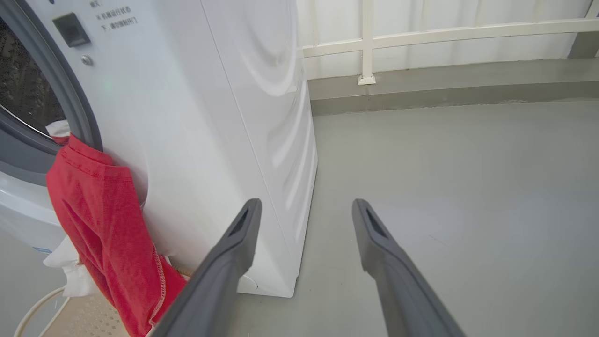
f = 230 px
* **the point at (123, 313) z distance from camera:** 0.336m
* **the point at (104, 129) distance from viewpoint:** 0.238m
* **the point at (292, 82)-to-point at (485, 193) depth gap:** 0.108m
